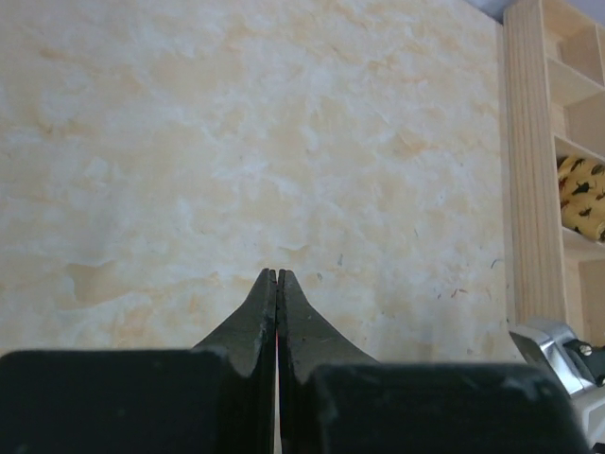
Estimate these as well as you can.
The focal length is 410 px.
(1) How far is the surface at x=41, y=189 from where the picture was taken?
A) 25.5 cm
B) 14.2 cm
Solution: A)
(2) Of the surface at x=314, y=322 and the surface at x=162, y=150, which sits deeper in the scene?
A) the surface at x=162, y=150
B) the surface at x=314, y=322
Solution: A)
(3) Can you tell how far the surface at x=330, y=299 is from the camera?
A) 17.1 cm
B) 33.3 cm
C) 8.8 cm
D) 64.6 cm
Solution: B)
